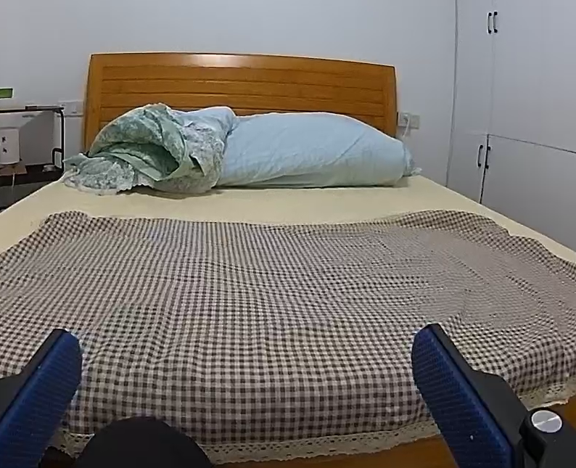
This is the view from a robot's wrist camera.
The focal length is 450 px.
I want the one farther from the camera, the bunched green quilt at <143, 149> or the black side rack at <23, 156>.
the black side rack
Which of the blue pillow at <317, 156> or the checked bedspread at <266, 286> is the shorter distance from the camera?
the checked bedspread
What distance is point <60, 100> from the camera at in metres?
2.14 m
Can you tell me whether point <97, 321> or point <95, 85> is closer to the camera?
point <97, 321>
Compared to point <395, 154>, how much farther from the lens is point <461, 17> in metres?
0.52 m
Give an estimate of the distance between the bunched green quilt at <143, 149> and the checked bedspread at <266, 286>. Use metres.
0.91 m
